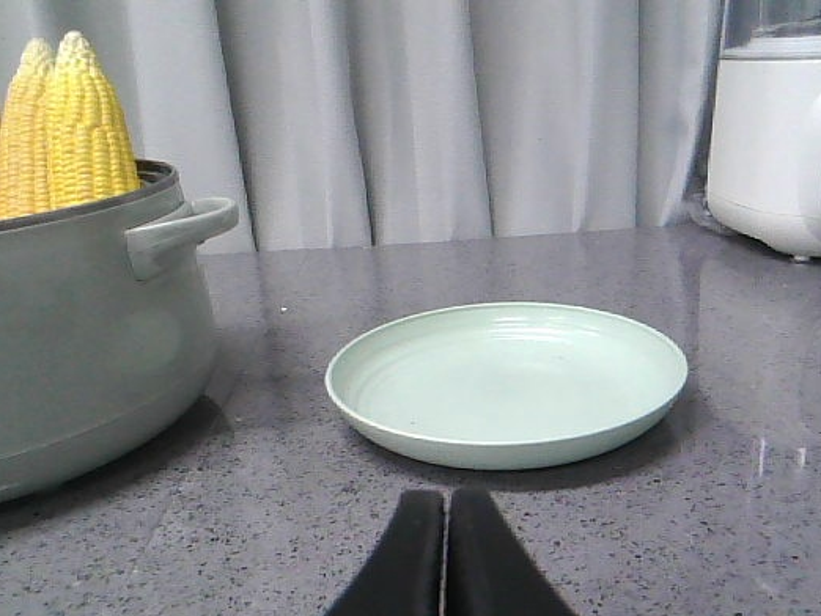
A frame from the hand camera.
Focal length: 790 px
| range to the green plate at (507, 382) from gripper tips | 34.4cm |
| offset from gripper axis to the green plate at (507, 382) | 4.0cm to the right; 11.0cm down |
